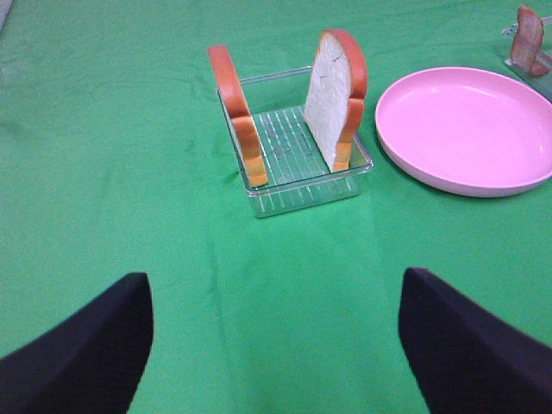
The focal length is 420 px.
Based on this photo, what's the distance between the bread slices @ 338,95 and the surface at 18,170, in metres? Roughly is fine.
0.39 m.
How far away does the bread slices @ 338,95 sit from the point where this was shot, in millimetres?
427 mm.
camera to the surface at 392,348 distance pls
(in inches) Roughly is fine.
14 in.
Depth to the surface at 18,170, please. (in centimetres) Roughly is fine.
51 cm.
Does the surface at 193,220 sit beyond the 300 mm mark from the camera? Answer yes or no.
Yes.
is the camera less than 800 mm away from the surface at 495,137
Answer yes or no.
Yes.
